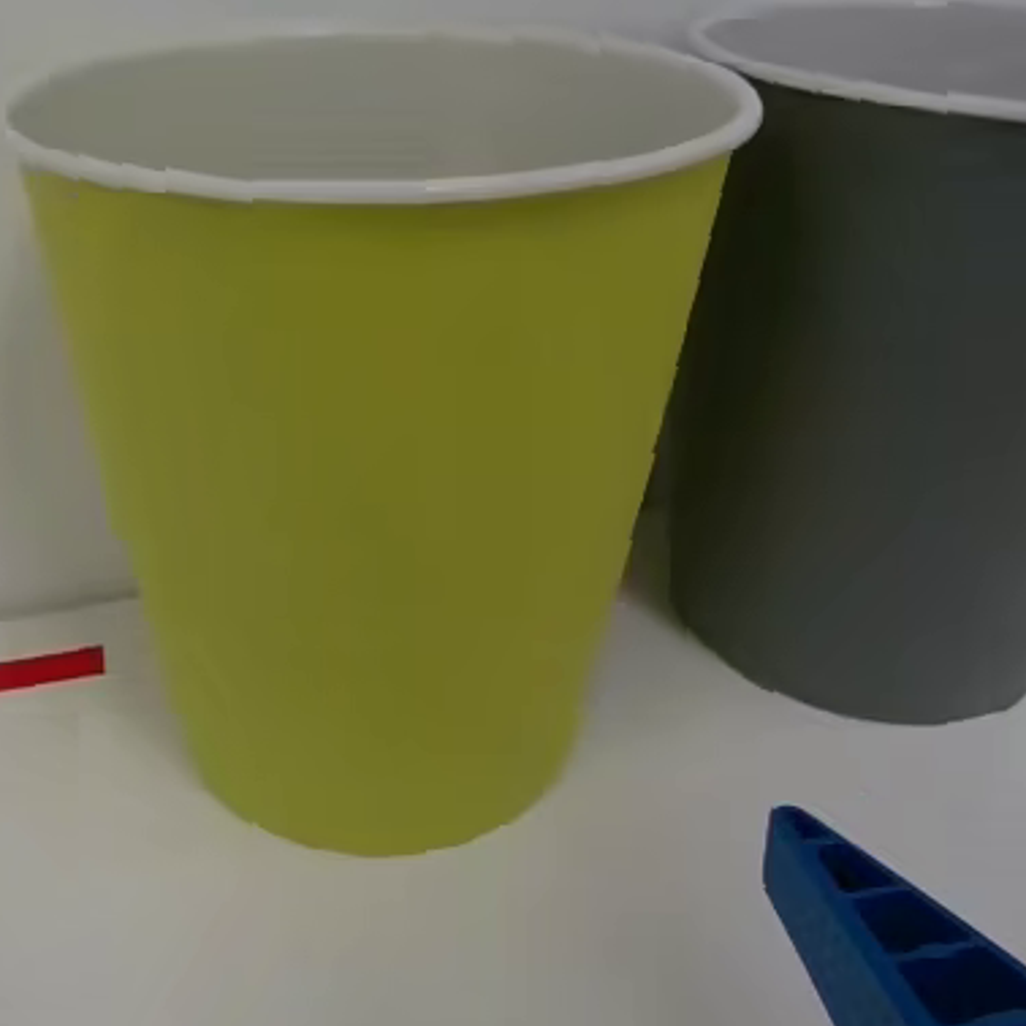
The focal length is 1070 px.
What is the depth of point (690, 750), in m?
0.40
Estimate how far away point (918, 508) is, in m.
0.36
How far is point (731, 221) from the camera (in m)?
0.36
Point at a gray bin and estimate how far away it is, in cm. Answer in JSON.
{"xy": [856, 397], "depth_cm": 34.6}
